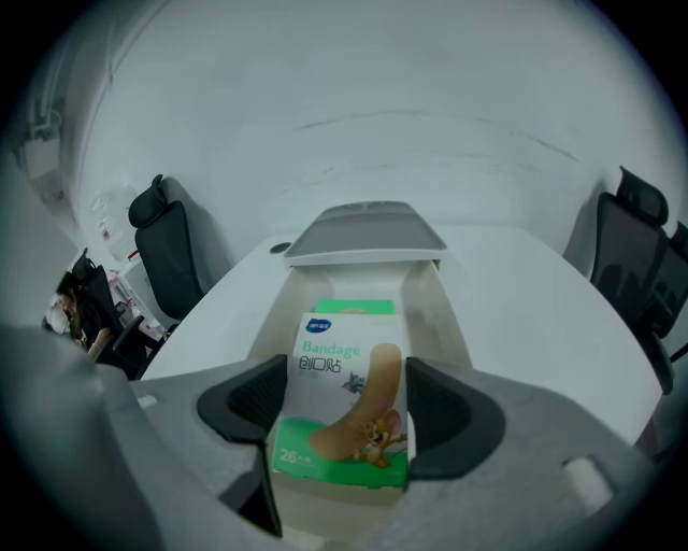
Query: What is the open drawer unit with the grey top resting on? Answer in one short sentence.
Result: It is resting on the white table.
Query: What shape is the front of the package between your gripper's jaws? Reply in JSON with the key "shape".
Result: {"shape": "rectangle"}
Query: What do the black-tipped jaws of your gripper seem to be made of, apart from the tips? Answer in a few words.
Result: Grey plastic, by the look of it
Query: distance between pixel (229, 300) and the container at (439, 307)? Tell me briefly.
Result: About 356 mm apart.
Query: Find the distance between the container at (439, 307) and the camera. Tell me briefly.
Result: Depth: 146 mm.
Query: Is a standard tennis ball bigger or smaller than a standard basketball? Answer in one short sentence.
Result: A tennis ball is smaller than a basketball.
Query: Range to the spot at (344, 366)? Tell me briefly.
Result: About 87 mm.
